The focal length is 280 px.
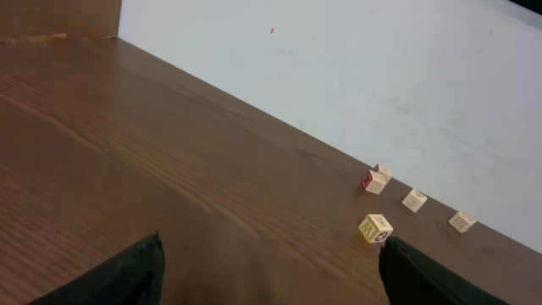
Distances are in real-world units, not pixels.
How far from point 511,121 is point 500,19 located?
7.31 inches

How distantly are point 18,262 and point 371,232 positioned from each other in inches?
15.29

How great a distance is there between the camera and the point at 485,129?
20.75 inches

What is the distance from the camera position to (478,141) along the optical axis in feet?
1.77

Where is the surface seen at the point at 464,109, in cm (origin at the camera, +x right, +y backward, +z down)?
(36.8, -52.4, -8.4)

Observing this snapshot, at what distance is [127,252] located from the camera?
0.252ft

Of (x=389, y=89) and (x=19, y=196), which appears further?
(x=389, y=89)

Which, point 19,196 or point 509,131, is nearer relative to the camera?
point 19,196

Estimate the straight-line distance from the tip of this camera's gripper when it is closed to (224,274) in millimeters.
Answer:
204

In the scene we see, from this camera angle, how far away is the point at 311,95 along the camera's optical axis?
59.8 cm

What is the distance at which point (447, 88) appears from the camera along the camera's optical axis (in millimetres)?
519

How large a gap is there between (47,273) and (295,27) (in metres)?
0.53

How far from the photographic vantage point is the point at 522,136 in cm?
51.5

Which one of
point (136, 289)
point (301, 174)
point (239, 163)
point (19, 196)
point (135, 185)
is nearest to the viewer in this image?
point (136, 289)

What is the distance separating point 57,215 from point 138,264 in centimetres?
24.4

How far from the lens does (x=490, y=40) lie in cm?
47.4

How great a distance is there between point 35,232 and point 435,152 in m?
0.64

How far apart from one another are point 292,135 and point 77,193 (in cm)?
40.6

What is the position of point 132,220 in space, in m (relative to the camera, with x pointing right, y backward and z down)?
(-0.145, -0.282, 0.070)

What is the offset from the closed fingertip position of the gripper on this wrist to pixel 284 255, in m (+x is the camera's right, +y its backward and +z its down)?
(0.014, -0.226, 0.086)

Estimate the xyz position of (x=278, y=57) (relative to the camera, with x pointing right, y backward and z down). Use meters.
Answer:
(0.010, -0.586, -0.205)

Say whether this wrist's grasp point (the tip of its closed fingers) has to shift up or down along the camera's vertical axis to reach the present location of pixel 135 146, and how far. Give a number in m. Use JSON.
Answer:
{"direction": "up", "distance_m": 0.042}

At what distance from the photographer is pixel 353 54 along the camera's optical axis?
0.54m

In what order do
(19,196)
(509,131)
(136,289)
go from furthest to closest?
1. (509,131)
2. (19,196)
3. (136,289)

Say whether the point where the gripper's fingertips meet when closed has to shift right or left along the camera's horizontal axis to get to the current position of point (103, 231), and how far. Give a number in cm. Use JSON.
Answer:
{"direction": "left", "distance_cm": 16.1}

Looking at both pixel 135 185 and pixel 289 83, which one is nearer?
pixel 135 185

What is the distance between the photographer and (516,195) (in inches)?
22.05
